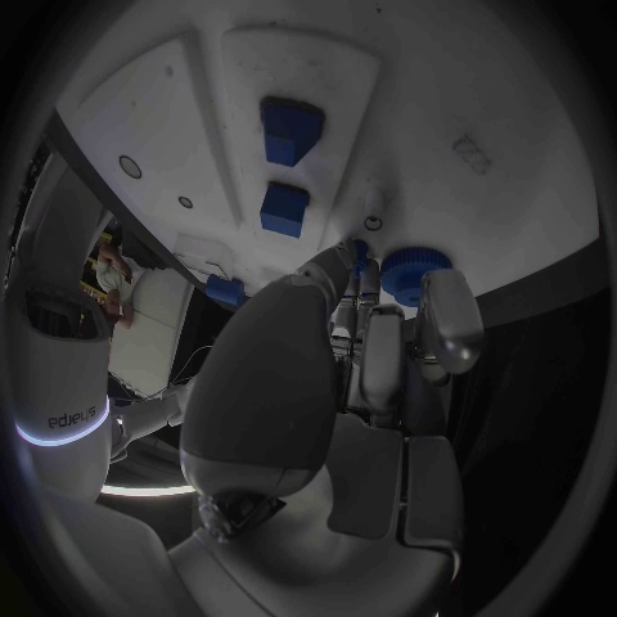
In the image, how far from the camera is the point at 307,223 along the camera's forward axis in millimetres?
109

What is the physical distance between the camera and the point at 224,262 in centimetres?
18.3

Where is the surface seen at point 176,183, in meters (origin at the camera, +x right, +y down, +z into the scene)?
(-0.091, -0.069, 0.087)

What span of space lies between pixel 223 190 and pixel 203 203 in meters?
0.03

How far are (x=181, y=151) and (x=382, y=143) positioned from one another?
102mm

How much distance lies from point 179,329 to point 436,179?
1778mm

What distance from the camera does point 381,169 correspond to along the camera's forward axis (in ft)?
0.23

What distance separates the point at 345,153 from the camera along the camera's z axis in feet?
0.20

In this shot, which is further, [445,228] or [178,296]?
[178,296]

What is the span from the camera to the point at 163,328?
49.95 inches

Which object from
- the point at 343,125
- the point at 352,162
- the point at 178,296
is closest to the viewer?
the point at 343,125

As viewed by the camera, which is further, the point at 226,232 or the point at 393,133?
the point at 226,232

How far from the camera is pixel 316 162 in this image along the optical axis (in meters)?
0.07

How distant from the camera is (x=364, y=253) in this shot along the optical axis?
0.442 ft

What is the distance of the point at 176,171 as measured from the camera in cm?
7.8

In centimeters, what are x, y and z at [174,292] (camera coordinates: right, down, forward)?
(-126.1, -12.7, 133.2)

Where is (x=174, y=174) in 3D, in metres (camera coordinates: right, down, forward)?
(-0.088, -0.070, 0.080)

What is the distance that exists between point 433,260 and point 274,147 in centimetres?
11.3

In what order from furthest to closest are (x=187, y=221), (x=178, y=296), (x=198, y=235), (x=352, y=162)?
(x=178, y=296)
(x=198, y=235)
(x=187, y=221)
(x=352, y=162)

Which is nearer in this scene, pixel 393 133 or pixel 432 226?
pixel 393 133

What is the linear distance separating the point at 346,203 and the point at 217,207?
8.9 centimetres

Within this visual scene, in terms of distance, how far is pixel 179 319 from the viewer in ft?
4.36

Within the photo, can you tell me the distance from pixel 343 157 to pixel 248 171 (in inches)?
1.92
